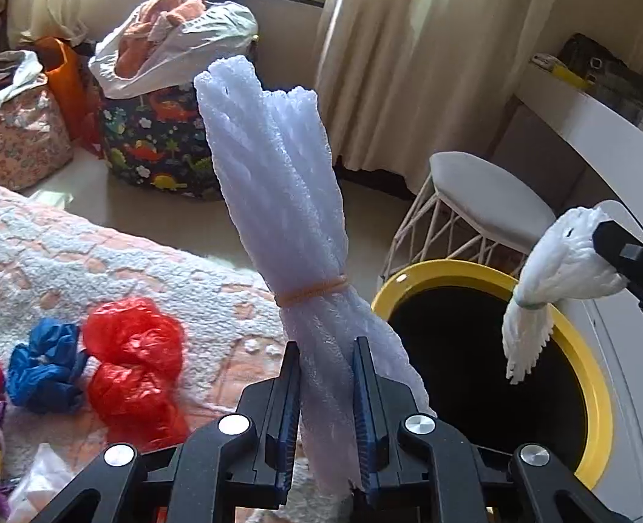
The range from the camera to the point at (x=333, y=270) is 0.115 meters.
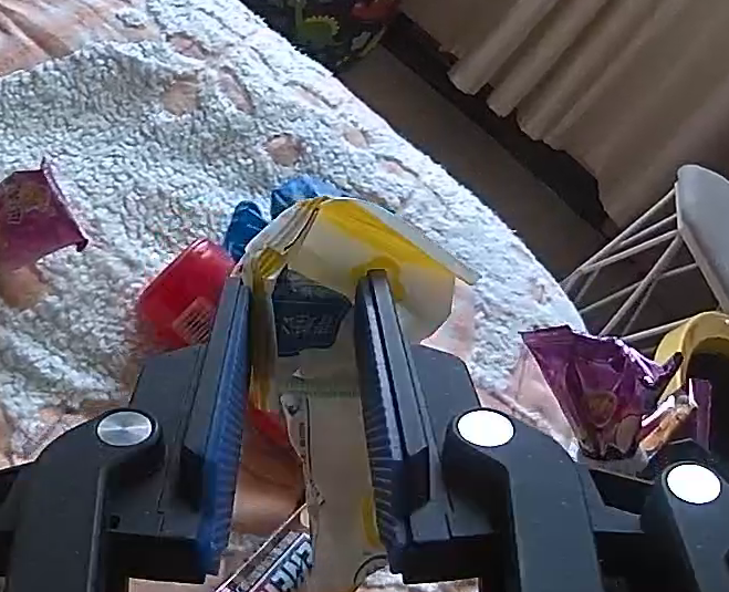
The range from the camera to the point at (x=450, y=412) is 0.090 meters.
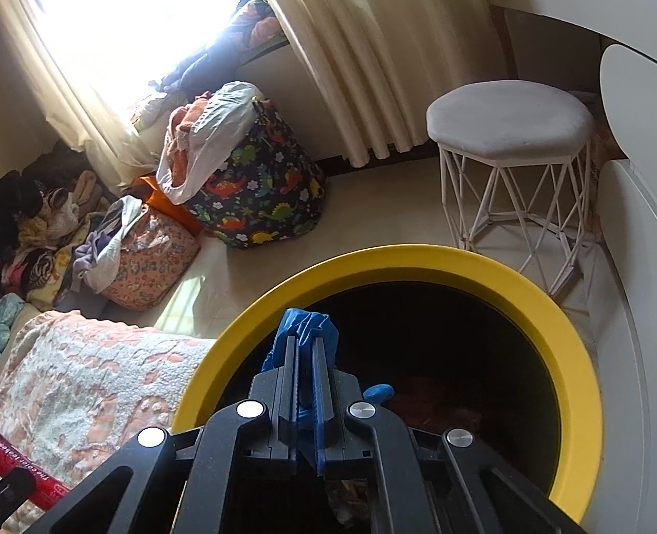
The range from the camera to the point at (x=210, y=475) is 0.051 meters.
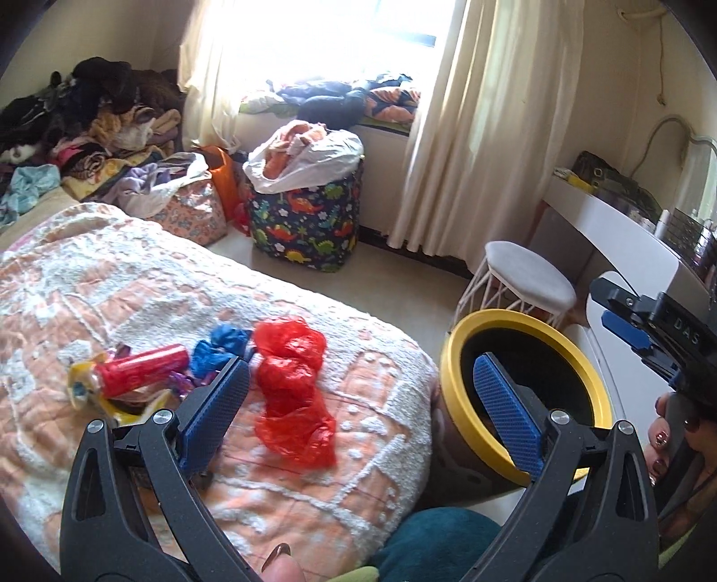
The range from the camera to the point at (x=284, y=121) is 1.302 meters.
